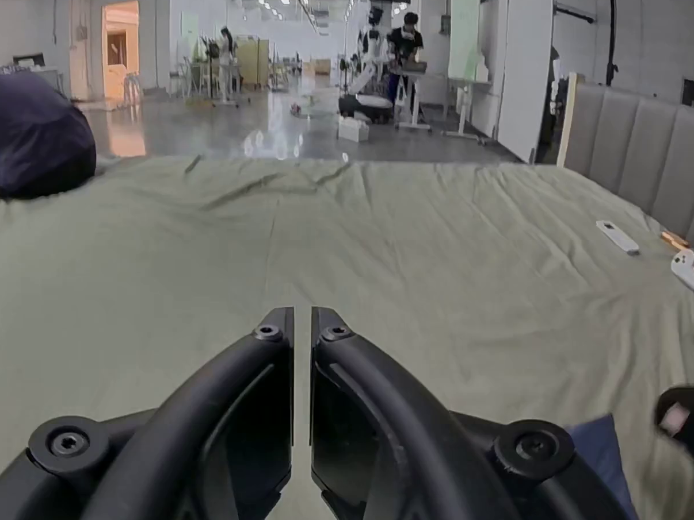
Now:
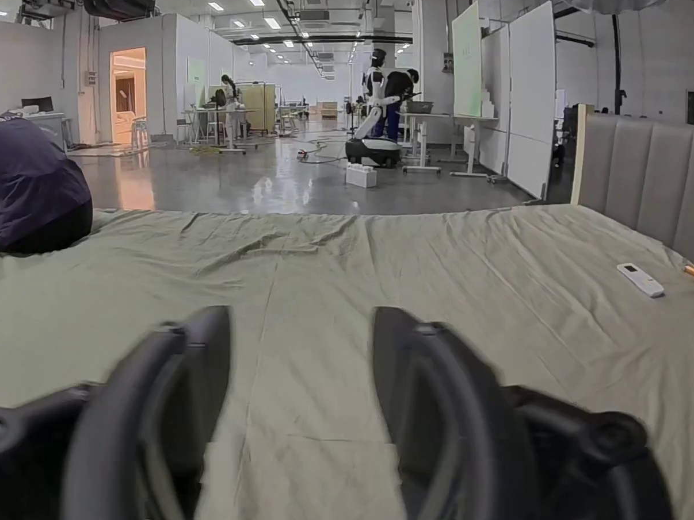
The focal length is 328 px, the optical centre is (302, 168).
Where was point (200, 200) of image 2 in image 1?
[194, 150]
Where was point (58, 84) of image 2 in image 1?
[50, 40]
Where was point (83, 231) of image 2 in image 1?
[88, 174]
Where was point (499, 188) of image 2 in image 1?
[488, 150]
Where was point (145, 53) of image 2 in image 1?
[138, 7]
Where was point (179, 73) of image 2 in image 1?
[172, 27]
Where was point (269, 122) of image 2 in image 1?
[262, 77]
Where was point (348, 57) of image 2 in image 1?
[344, 15]
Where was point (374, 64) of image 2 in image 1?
[371, 22]
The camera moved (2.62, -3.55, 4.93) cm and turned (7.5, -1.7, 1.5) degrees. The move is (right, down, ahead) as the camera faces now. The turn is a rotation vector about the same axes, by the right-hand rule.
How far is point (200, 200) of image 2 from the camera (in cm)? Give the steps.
In image 1: (194, 150)
Lens distortion: small
Without the rotation = (194, 150) rotated by (-7.5, 1.7, -1.5) degrees = (205, 196)
Disparity in x = 205 − 200 = 5 px, too small to triangulate
Estimated depth ≈ 308.5 cm
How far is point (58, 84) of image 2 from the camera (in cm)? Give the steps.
In image 1: (50, 40)
Lens distortion: too large to triangulate
Estimated depth ≈ 590.6 cm
